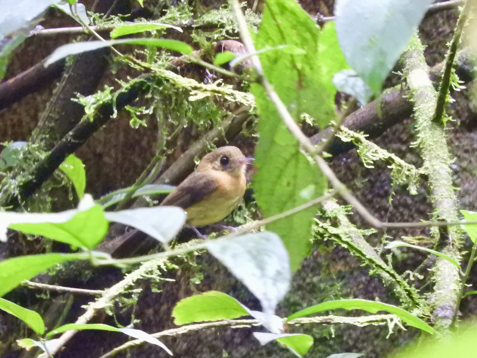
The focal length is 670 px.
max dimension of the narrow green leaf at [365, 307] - 8.3 cm
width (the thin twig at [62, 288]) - 0.4 cm
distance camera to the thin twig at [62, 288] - 50.9 cm
